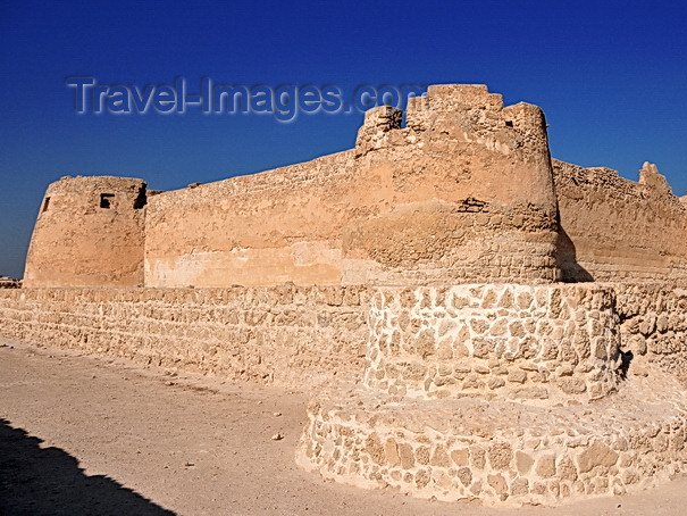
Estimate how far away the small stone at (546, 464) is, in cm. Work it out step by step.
Opposite edges: (545, 454), (545, 477)
Real size ≈ 17.0 cm
Apparent size = 477 - 454 = 23 px
Focal length ≈ 610 px
Depth = focal length · real size / apparent size = 610 · 17.0 / 23 = 450.9 cm
